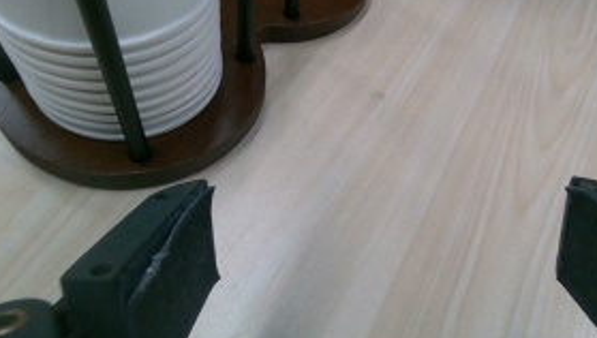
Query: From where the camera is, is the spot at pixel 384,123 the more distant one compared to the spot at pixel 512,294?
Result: yes
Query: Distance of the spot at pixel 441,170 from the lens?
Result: about 197mm
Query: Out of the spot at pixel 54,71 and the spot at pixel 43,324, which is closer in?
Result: the spot at pixel 43,324
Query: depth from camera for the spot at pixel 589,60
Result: about 247mm
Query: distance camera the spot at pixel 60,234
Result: about 168mm
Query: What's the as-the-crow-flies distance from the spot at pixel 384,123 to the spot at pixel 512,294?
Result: about 90mm
